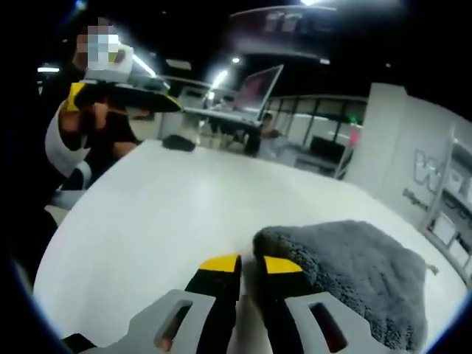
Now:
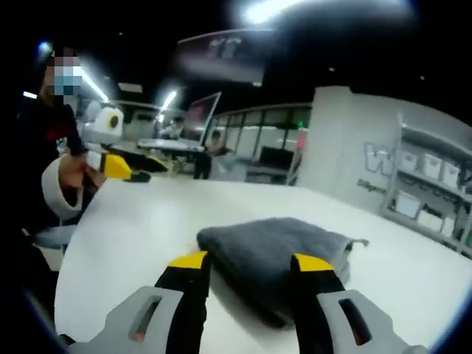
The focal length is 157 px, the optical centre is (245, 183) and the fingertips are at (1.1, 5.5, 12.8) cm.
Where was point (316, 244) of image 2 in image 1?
[405, 267]
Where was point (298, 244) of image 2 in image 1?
[387, 264]
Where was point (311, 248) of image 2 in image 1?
[401, 271]
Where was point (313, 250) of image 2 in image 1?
[403, 276]
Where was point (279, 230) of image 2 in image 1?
[362, 240]
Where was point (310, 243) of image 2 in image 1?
[399, 265]
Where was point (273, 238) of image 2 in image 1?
[357, 250]
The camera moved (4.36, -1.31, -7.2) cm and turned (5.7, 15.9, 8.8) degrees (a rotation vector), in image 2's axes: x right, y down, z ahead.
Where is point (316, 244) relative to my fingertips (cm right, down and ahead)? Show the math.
Match in image 1: (405, 267)
Lens distortion: too large to triangulate
Estimated depth: about 17.9 cm
Right of the camera: about 9.4 cm
Down from the camera: about 8.0 cm
Offset = (right, down, depth) - fingertips = (9.4, 8.0, 17.9) - (1.1, 5.5, 12.8) = (8.3, 2.5, 5.1) cm
Between the fingers? no
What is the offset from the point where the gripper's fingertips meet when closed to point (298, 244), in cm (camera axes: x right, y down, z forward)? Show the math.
Match in image 1: (387, 264)
Lens distortion: too large to triangulate
Estimated depth: about 18.5 cm
Right of the camera: about 6.9 cm
Down from the camera: about 7.9 cm
Offset = (right, down, depth) - fingertips = (6.9, 7.9, 18.5) - (1.1, 5.5, 12.8) = (5.8, 2.4, 5.7) cm
Between the fingers? no
